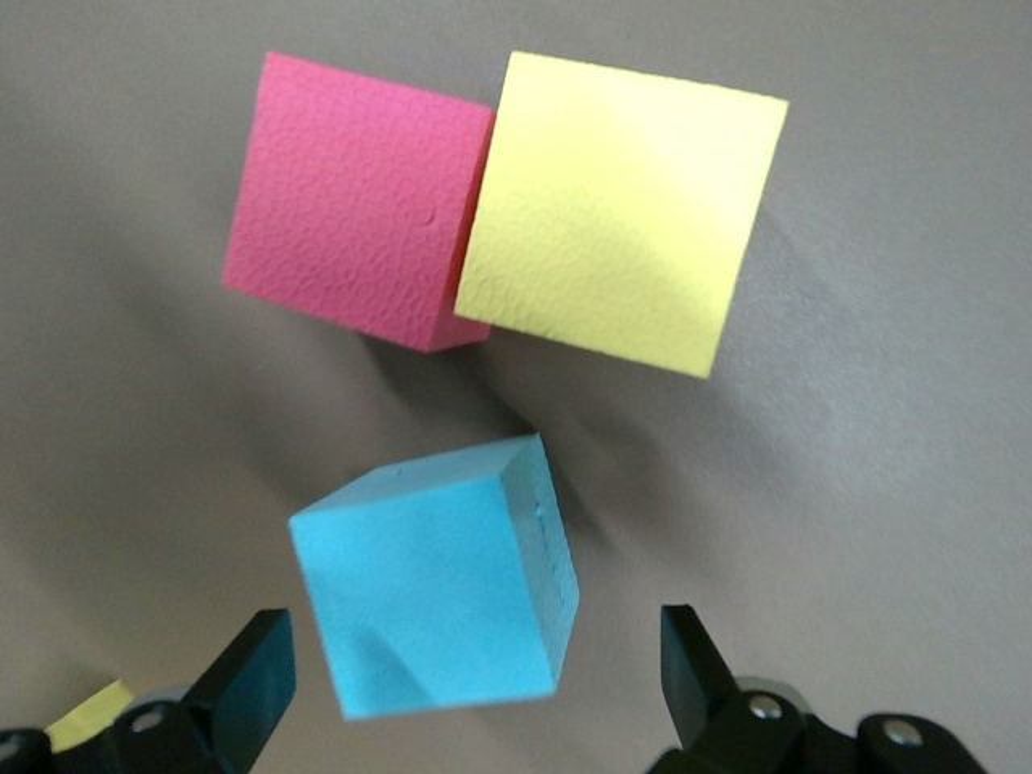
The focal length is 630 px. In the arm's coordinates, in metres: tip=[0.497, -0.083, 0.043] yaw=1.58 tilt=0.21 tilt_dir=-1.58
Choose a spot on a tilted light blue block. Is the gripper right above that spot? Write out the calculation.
Tilted light blue block: pixel (437, 581)
Where the gripper would land: (478, 616)
Gap right in the picture: about -0.007 m
Gap up in the picture: about 0.013 m
Picture right, in the arm's axes = (cos(yaw), sin(yaw)) = (cos(1.58), sin(1.58)) = (-0.009, 1.000)
Picture up, in the arm's axes = (-sin(yaw), cos(yaw)) = (-1.000, -0.009)
Move = gap right * picture right + gap up * picture up = -0.007 * (-0.009, 1.000) + 0.013 * (-1.000, -0.009) = (-0.013, -0.007) m
Goal = tip + move = (0.497, -0.083) + (-0.013, -0.007) = (0.484, -0.090) m
Length of the move = sqrt((-0.013)^2 + (-0.007)^2) = 0.015 m
Lined up (within 0.02 m)? 0.015 < 0.02, so yes
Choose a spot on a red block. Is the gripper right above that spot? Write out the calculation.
Red block: pixel (357, 202)
Where the gripper would land: (478, 616)
Gap right in the picture: about -0.026 m
Gap up in the picture: about 0.106 m
Picture right, in the arm's axes = (cos(yaw), sin(yaw)) = (cos(1.58), sin(1.58)) = (-0.009, 1.000)
Picture up, in the arm's axes = (-sin(yaw), cos(yaw)) = (-1.000, -0.009)
Move = gap right * picture right + gap up * picture up = -0.026 * (-0.009, 1.000) + 0.106 * (-1.000, -0.009) = (-0.106, -0.027) m
Goal = tip + move = (0.497, -0.083) + (-0.106, -0.027) = (0.391, -0.110) m
Length of the move = sqrt((-0.106)^2 + (-0.027)^2) = 0.109 m
Lined up (within 0.02 m)? 0.109 >= 0.02, so no
